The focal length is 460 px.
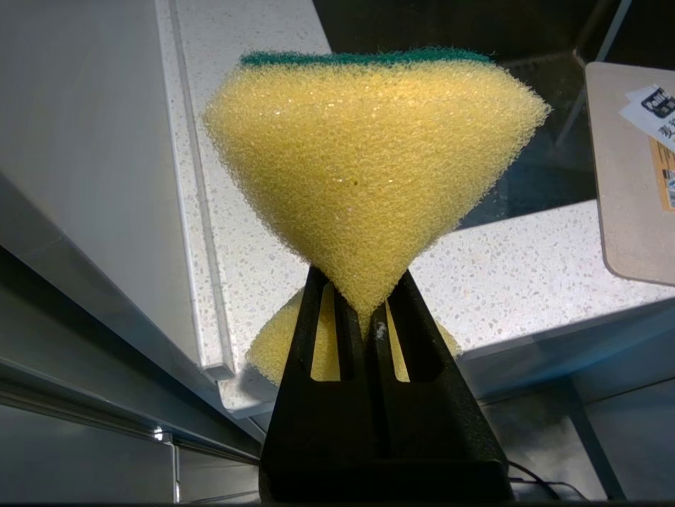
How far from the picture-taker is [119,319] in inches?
7.23

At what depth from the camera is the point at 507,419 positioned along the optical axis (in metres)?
1.130

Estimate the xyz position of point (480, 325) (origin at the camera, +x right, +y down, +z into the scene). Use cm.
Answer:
(10.7, 5.4, 34.8)

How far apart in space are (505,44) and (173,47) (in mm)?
570

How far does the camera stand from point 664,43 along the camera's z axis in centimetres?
66.0

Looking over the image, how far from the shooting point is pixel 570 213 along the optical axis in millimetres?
397

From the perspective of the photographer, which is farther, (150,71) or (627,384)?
(627,384)

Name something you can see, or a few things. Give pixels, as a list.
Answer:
- yellow sponge (374, 162)

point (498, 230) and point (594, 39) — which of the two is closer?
point (498, 230)

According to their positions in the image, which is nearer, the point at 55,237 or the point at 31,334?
the point at 55,237

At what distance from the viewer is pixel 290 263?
1.190ft

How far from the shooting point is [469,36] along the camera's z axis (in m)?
0.726

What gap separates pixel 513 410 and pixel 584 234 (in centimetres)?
88.2

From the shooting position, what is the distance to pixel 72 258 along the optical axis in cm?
13.9

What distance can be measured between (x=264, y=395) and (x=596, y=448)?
3.380 feet

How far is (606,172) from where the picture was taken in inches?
16.34

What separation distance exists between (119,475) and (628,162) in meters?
0.468

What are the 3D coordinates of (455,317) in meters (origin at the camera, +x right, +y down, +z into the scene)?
(0.088, 0.049, 0.349)
